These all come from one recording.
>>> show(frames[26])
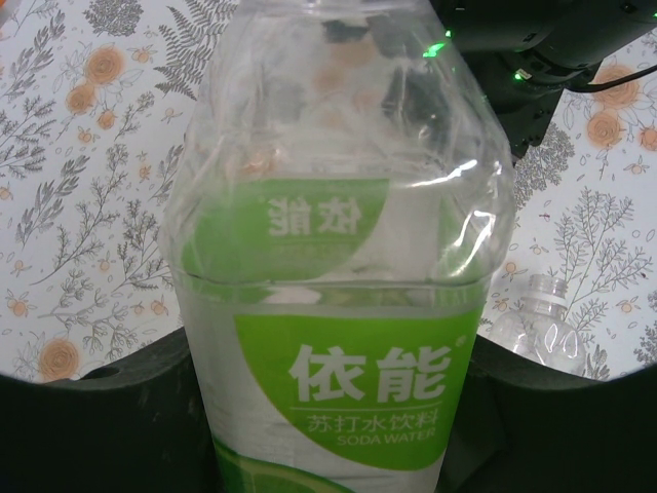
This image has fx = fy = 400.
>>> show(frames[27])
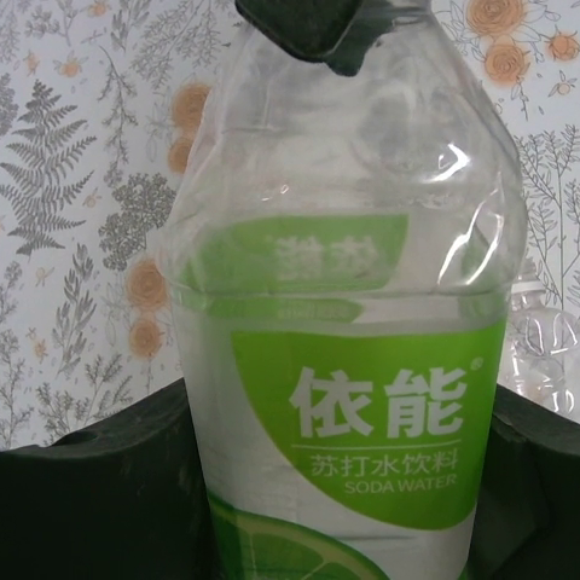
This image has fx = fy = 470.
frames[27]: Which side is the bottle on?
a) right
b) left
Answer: a
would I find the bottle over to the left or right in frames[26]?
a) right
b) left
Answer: a
